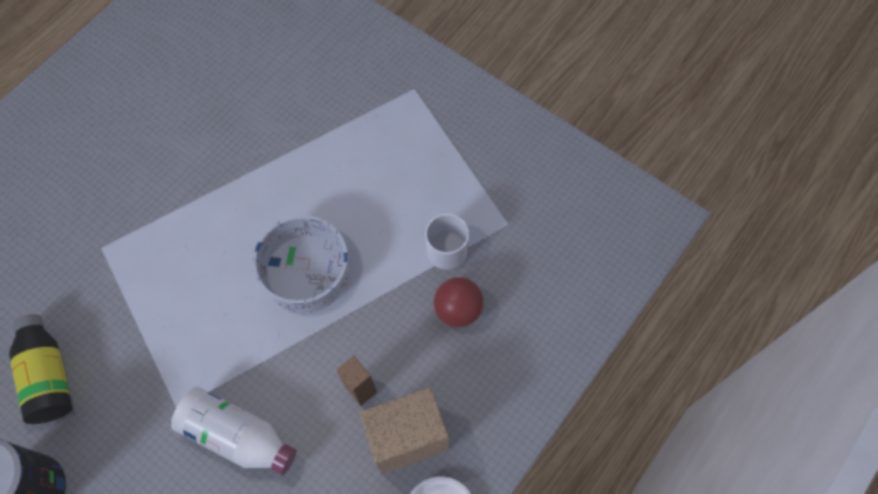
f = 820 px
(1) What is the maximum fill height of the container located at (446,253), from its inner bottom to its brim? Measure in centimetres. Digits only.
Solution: 5
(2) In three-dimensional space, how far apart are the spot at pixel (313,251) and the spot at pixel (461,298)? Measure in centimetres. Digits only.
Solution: 20
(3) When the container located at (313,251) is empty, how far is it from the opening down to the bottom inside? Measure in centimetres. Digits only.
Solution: 4
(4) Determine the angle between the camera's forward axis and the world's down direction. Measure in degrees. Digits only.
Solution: 23
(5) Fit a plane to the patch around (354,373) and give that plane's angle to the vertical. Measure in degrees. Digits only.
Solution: 90
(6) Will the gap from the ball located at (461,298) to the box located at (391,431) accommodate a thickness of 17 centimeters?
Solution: no
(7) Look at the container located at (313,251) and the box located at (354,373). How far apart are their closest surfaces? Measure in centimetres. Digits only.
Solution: 9
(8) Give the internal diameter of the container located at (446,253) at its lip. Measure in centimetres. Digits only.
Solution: 5
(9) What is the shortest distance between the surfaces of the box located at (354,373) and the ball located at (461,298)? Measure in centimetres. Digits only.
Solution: 10
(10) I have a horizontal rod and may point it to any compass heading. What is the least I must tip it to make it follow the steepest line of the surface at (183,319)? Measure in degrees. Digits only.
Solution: 0
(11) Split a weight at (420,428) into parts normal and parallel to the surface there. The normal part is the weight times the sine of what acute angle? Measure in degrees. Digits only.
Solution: 90
